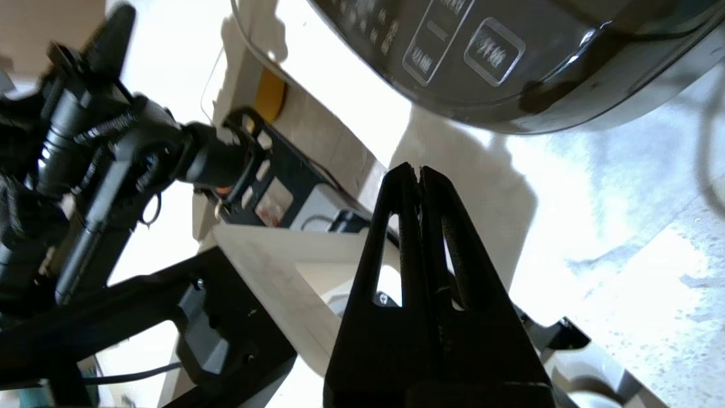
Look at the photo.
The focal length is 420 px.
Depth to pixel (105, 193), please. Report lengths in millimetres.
Looks like 463 mm.
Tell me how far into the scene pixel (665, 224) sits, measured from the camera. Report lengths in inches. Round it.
Somewhere near 12 in.
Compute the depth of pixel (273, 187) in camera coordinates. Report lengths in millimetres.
553 mm from the camera.
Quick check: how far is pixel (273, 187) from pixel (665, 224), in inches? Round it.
My estimate is 17 in.
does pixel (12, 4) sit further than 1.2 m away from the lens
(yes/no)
yes
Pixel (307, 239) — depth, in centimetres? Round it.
Depth: 34 cm.
